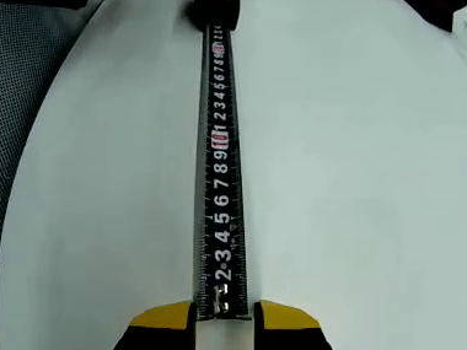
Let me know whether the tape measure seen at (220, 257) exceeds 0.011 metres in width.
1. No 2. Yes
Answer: 2
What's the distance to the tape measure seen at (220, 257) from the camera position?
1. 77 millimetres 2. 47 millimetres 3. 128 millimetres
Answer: 3
